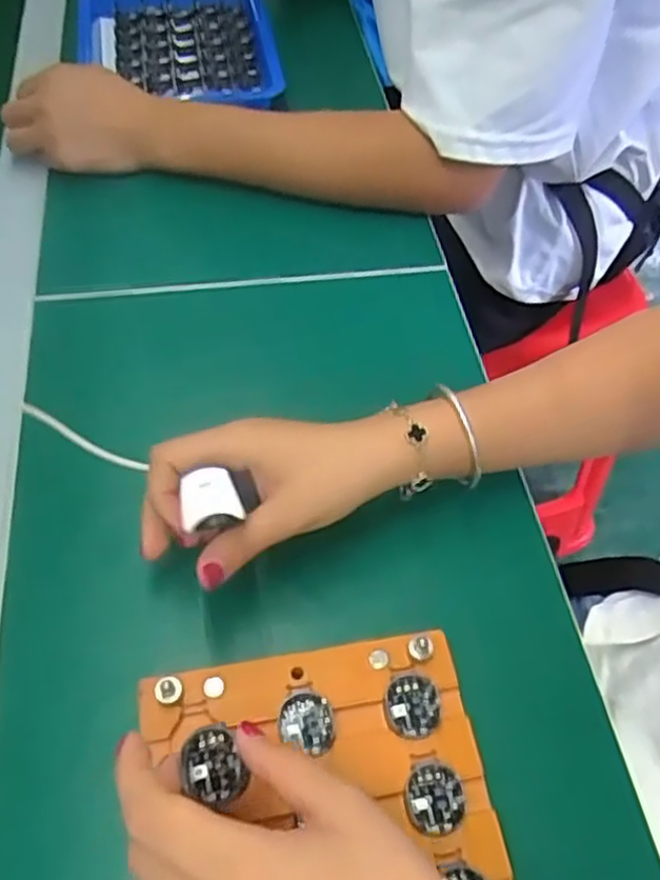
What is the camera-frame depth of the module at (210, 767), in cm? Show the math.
Opposite edges: (216, 723), (216, 810)
True span across the line of sight ≈ 3.5 cm
Span in the image = 810 - 723 = 87 px
Focal length ≈ 740 px
Depth = focal length · true span / span in the image = 740 · 3.5 / 87 = 29.8 cm
